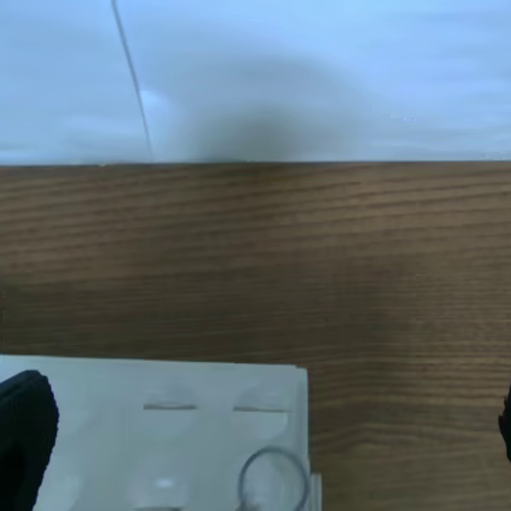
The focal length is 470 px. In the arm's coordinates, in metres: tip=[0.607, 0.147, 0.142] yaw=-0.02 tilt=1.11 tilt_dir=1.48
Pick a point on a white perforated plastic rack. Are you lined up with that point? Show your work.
White perforated plastic rack: pixel (168, 423)
Spot straight below the gripper: (270, 437)
Gap right in the picture ≈ -0.033 m
Gap up in the picture ≈ 0.003 m
Picture right, in the arm's axes = (cos(yaw), sin(yaw)) = (cos(-0.02), sin(-0.02)) = (1.000, -0.020)
Picture up, in the arm's axes = (-sin(yaw), cos(yaw)) = (0.020, 1.000)
Move = gap right × picture right + gap up × picture up = -0.033 × (1.000, -0.020) + 0.003 × (0.020, 1.000) = (-0.033, 0.004) m
New position = tip + move = (0.607, 0.147) + (-0.033, 0.004) = (0.574, 0.151) m
Length of the move = √((-0.033)² + 0.004²) = 0.033 m
Lined up (within 0.02 m)? 0.033 ≥ 0.02, so no
